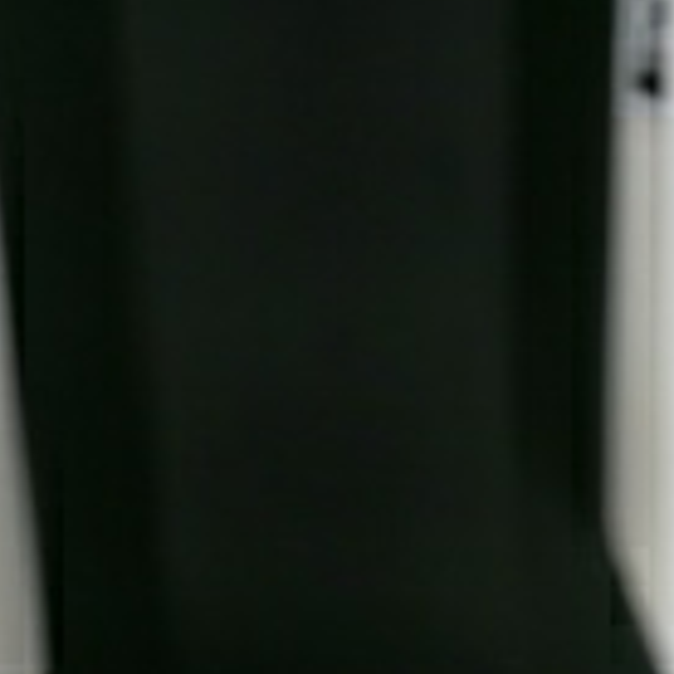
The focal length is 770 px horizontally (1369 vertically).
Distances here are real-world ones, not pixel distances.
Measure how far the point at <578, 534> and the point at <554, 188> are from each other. Roughly 1.8 inches
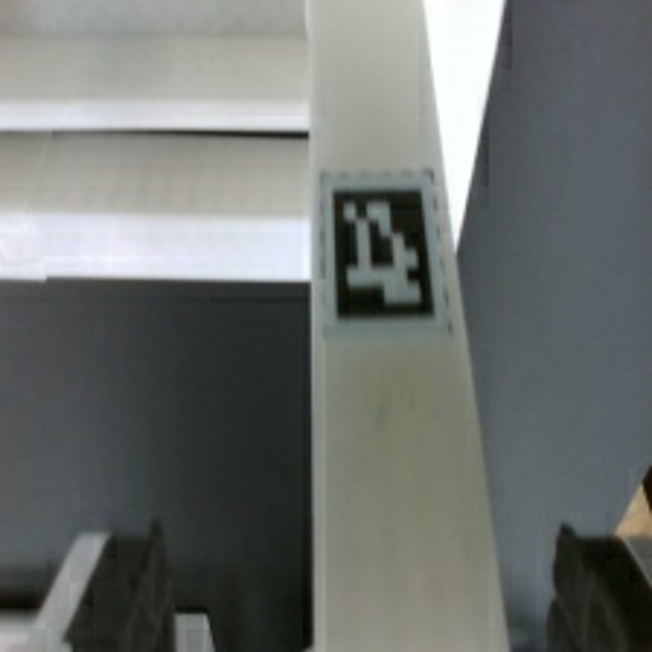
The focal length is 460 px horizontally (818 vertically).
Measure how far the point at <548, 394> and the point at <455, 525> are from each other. Roughly 9.1 inches
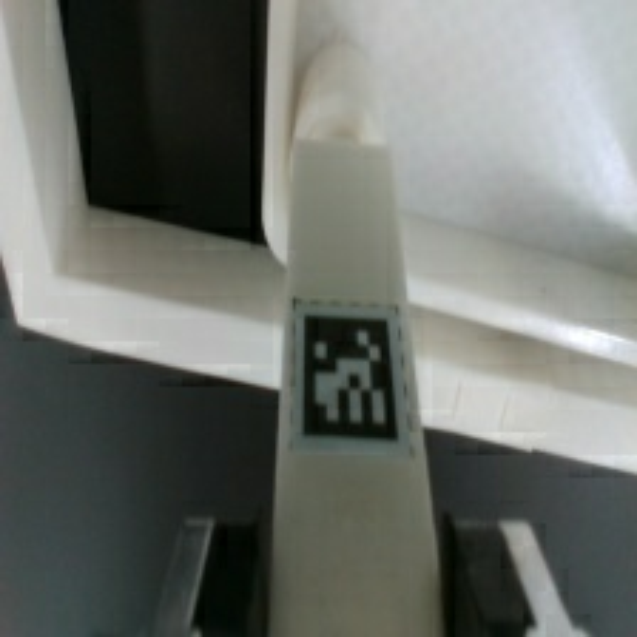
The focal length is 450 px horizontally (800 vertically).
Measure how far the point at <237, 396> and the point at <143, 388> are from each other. Roughly 2.0 inches
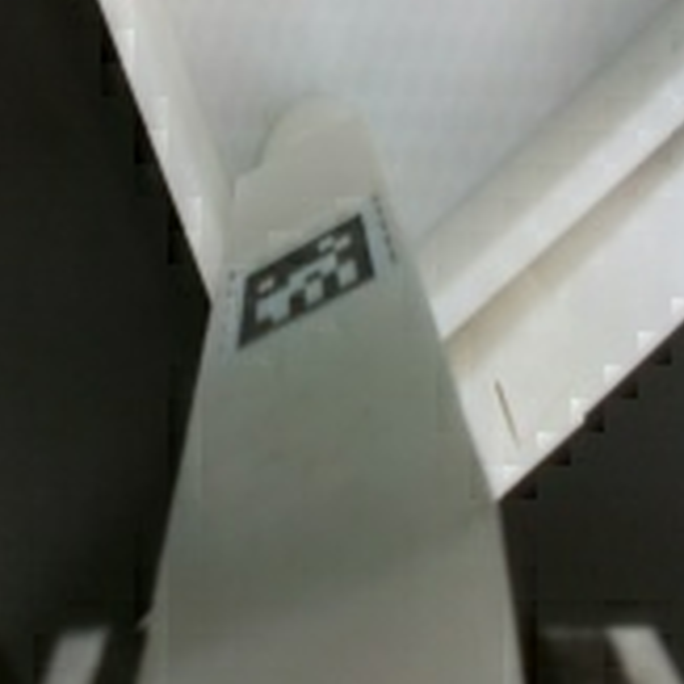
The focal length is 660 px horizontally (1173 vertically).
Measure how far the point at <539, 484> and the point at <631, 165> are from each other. Roughly 2.6 inches
